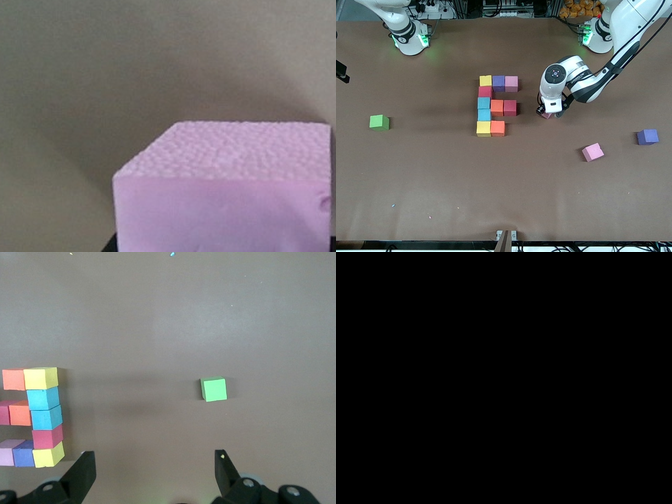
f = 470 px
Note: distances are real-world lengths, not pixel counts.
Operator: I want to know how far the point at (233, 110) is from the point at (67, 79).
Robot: 6.9 cm
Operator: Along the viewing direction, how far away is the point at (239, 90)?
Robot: 17.9 cm
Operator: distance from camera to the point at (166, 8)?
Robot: 18.1 cm
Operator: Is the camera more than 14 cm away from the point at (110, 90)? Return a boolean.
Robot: true
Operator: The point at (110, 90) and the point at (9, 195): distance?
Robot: 6.8 cm
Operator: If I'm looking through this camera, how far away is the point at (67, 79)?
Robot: 20.1 cm
